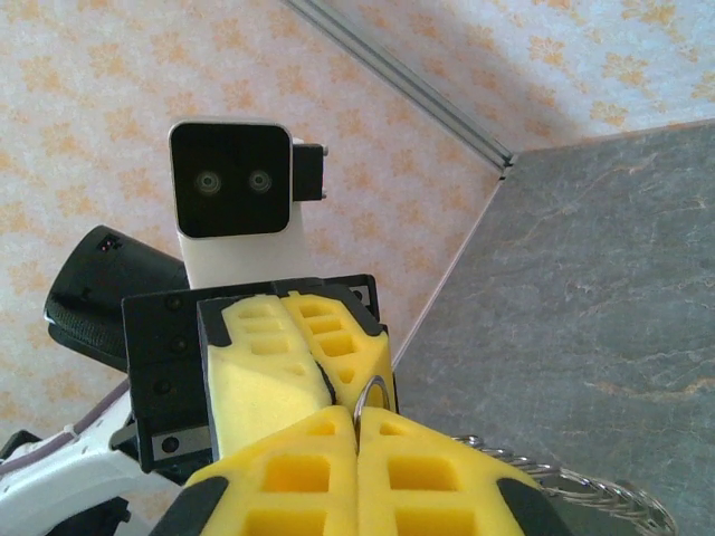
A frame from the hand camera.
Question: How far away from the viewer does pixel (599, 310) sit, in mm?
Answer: Close to 472 millimeters.

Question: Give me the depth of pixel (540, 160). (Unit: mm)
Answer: 721 millimeters from the camera.

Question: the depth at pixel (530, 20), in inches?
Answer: Depth: 19.8 inches.

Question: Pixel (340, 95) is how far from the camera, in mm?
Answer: Its depth is about 771 millimeters.

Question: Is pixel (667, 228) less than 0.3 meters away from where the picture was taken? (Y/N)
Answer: N

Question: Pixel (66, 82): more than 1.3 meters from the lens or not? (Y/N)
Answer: N

